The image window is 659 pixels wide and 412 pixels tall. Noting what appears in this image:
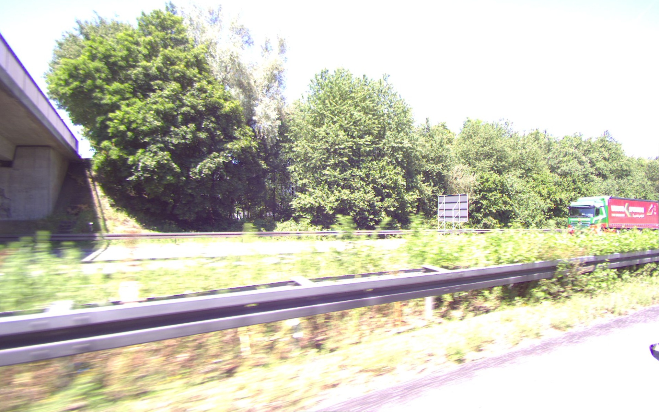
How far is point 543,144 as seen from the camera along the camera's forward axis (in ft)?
192

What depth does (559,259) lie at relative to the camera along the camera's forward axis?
5.72 meters

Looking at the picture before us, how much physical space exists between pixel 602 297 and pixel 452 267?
299 cm

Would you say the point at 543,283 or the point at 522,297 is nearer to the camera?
the point at 522,297

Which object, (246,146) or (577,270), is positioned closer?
(577,270)

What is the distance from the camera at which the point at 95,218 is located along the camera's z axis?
22.5 m

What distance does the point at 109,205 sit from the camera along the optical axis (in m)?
25.2

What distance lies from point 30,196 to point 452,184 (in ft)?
134

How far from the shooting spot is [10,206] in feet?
70.0

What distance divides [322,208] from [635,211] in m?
36.1

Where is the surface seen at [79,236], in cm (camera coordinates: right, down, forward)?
(-1323, 140, 1769)

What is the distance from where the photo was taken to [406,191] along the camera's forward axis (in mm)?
37718

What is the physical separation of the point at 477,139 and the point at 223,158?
35.6 m

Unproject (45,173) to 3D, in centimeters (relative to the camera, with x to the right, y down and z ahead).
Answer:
(-1881, -221, 2221)

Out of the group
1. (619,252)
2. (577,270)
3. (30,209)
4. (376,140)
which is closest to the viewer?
(577,270)

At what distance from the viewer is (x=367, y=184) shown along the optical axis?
32.9m

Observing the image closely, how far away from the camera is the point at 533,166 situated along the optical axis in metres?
53.2

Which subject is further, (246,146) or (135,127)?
(246,146)

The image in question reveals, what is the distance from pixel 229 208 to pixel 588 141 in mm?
66801

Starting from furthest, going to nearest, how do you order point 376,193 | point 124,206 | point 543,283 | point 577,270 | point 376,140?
point 376,140
point 376,193
point 124,206
point 577,270
point 543,283

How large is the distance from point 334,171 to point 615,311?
28092mm

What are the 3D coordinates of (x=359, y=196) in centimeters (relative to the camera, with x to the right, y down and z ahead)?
(262, -108, 3209)

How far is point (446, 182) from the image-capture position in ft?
155
